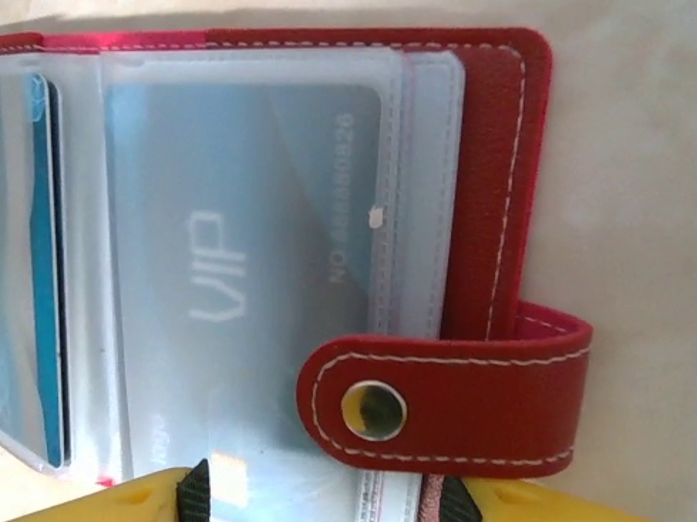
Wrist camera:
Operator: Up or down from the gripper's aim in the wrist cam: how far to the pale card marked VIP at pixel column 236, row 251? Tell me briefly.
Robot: 0.034 meters up in the tool frame.
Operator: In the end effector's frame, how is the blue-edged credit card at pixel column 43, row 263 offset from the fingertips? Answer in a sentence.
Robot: You'd move 0.061 meters left, 0.023 meters up and 0.043 meters forward.
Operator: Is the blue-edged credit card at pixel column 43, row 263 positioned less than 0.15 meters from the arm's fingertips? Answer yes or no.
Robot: yes
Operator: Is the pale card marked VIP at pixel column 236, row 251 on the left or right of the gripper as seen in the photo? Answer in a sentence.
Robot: I'd say left.
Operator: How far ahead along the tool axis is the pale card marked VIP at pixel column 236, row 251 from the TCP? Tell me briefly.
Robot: 0.023 meters in the pointing direction.
